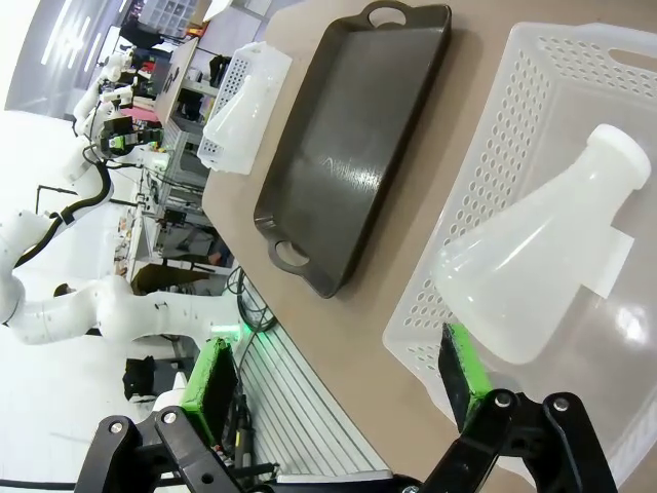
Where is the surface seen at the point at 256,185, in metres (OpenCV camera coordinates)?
(-0.147, -0.142, 0.734)

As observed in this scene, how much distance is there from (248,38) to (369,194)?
13.494 feet

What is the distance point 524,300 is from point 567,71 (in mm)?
205

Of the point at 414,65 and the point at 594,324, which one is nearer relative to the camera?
the point at 594,324

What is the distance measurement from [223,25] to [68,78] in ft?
8.45

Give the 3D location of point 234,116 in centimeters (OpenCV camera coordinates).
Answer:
(-20.1, -29.6, 73.8)

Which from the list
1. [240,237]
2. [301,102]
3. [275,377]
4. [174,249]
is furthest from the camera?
[174,249]

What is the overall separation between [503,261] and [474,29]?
0.30m

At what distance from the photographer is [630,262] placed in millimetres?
211

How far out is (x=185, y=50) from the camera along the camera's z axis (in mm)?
2113

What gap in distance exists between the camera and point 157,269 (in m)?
2.60

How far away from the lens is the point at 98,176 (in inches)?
29.24

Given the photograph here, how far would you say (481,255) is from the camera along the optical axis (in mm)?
237

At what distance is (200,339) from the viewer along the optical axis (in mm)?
930

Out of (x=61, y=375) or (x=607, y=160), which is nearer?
(x=607, y=160)

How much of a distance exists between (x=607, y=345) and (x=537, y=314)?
0.07 meters

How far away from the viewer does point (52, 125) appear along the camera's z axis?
3070 mm

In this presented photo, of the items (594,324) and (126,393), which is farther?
(126,393)

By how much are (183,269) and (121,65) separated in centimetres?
158.3

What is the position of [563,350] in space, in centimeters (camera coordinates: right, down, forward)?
(18.4, 7.5, 24.6)

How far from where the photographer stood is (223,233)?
0.84 m

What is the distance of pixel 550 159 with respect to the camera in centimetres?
27.4

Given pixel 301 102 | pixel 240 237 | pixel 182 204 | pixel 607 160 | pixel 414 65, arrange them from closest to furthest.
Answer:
pixel 607 160
pixel 414 65
pixel 301 102
pixel 240 237
pixel 182 204
